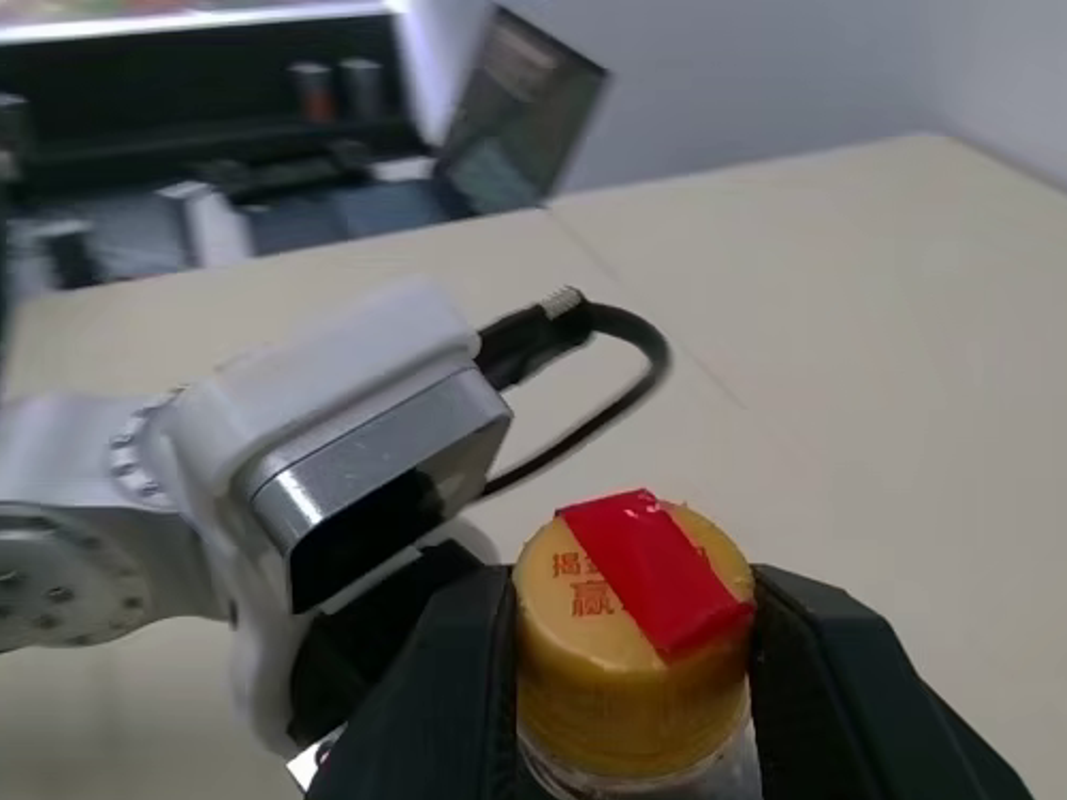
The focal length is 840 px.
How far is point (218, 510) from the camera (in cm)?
12.4
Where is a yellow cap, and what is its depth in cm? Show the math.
Position in the image: (622, 713)
Edge pixels: (518, 614), (723, 741)
Size in the image = sqrt((723 - 518)^2 + (741 - 614)^2) = 241 px
Real size: about 2.7 cm
Depth = focal length * real size / size in the image = 840 * 2.7 / 241 = 9.4 cm
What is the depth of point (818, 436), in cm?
43.8
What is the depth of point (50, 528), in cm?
19.9
